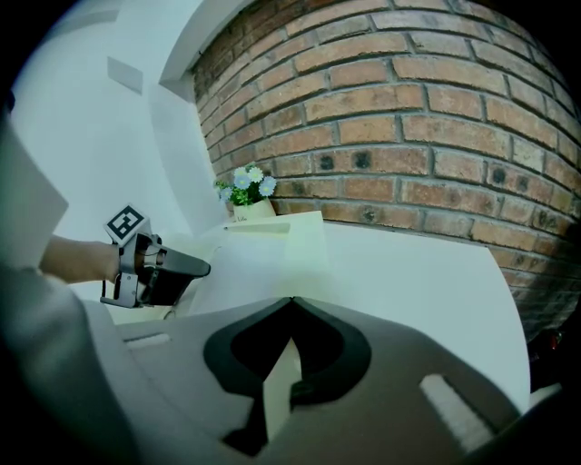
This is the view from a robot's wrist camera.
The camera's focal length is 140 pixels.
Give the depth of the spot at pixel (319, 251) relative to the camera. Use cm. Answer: approx. 17.0 cm
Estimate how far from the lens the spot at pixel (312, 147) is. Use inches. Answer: approx. 11.0 in
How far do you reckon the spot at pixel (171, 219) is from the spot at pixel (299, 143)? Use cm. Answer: approx. 54.4 cm
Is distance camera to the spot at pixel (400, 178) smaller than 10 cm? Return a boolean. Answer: false
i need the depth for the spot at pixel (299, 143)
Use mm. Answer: approx. 290 mm
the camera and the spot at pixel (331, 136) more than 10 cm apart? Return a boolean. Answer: true
